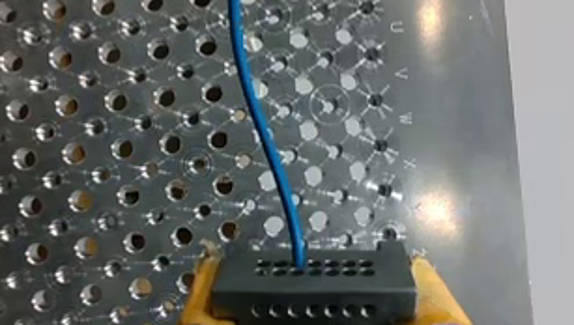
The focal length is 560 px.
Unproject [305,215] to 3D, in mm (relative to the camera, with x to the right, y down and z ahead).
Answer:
(8, 23, 245)

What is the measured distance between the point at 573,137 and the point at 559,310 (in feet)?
0.26

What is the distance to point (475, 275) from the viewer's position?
24.9 cm

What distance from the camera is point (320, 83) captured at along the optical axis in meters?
0.25

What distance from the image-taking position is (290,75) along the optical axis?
246 mm

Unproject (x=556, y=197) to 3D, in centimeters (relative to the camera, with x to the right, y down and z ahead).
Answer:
(12.3, 1.6, 25.3)

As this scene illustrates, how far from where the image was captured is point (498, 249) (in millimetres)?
250

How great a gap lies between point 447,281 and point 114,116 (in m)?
0.16

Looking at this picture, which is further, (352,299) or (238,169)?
(238,169)

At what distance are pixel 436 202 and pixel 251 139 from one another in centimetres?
8.7

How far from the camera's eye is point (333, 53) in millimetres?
247

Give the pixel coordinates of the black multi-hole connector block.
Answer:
[315,279]

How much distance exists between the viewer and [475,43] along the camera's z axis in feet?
0.83

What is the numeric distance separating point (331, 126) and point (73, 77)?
0.362 ft

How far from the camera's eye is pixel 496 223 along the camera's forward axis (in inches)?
9.84

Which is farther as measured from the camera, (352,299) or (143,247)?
(143,247)

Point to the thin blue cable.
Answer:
(268, 137)

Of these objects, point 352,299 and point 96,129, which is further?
point 96,129

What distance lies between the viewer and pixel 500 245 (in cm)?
25.0
